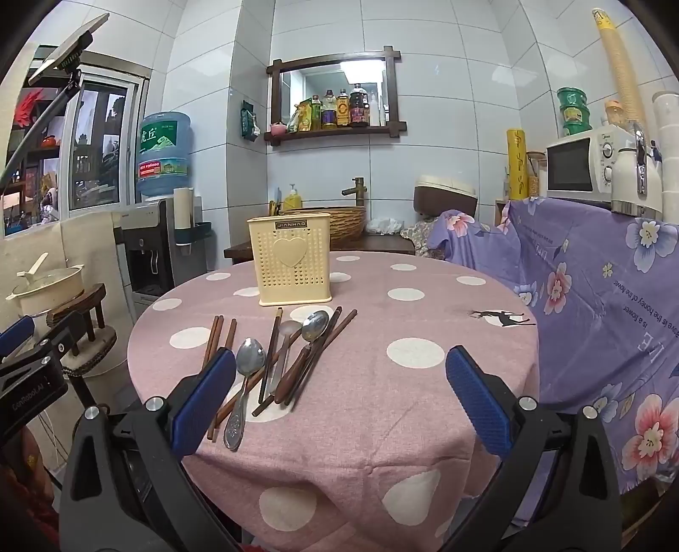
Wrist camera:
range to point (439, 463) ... 15 centimetres
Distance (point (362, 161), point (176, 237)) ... 98 centimetres
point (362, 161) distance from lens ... 128 centimetres
